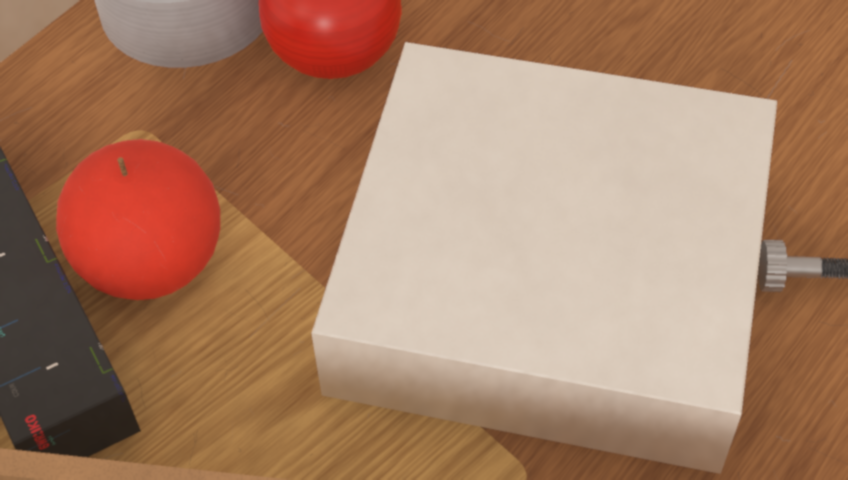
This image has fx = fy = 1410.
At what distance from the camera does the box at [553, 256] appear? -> 60cm
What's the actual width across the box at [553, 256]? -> 18cm
